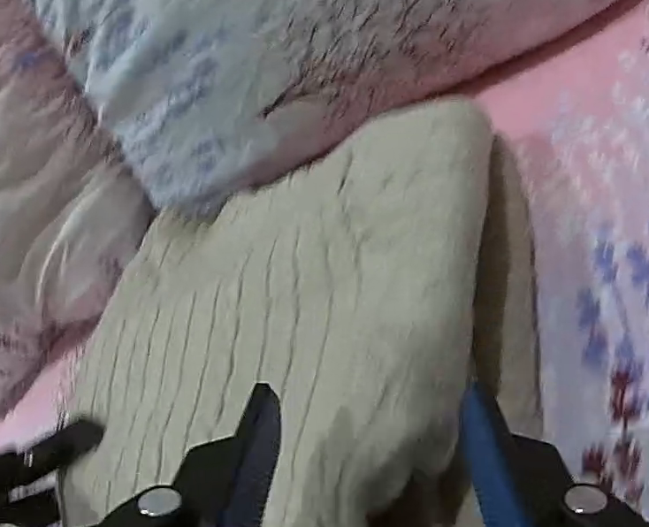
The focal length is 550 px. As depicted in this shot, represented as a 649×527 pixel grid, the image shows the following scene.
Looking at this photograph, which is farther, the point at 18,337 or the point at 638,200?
the point at 18,337

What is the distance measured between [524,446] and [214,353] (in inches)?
5.79

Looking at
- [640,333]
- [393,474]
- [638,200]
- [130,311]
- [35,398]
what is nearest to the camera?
[393,474]

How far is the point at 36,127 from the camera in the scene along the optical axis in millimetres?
375

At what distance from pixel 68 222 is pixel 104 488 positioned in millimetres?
262

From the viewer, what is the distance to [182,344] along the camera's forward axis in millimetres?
229

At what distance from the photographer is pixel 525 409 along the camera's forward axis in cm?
15.9

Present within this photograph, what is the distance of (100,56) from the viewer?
0.318 metres

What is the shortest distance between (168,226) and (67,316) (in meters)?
0.178

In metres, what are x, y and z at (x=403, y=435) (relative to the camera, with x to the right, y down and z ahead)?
(0.018, 0.040, 0.120)

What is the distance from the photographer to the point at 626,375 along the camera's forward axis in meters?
0.145

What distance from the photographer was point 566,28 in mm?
244

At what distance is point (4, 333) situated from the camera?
0.482 metres

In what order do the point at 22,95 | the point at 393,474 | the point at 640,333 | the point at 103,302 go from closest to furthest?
the point at 393,474 < the point at 640,333 < the point at 22,95 < the point at 103,302

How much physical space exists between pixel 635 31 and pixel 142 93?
0.943 feet

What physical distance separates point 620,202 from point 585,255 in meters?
0.025

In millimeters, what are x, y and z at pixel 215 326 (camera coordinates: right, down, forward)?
(-45, 26, 222)

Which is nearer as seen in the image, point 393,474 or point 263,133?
point 393,474

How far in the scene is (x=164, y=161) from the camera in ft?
1.161

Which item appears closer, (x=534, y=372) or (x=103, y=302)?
(x=534, y=372)

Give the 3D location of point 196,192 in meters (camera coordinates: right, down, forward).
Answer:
(-0.087, -0.048, 0.358)

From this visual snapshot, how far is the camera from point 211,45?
28.1cm

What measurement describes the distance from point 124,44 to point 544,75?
0.805 feet
